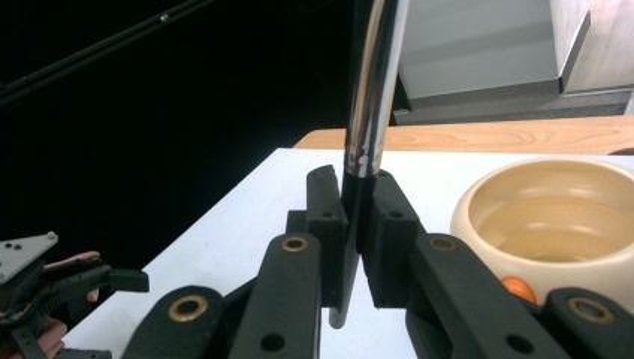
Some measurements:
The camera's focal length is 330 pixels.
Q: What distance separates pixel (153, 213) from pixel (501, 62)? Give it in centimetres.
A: Roughly 175.3 cm.
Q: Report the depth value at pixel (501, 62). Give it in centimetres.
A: Roughly 164.7 cm.
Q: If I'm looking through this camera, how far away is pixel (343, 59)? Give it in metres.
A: Roughly 1.461 m.
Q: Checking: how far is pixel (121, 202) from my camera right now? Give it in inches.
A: Roughly 40.8 in.
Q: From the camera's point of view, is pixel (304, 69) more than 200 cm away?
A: No.
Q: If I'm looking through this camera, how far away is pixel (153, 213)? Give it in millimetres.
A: Roughly 1098 mm.
